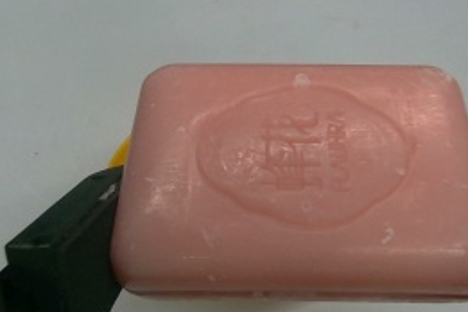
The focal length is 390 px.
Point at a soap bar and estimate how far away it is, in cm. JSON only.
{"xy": [302, 180], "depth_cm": 7.7}
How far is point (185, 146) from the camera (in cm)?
8.0
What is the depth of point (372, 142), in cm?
8.0
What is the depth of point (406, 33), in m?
0.295
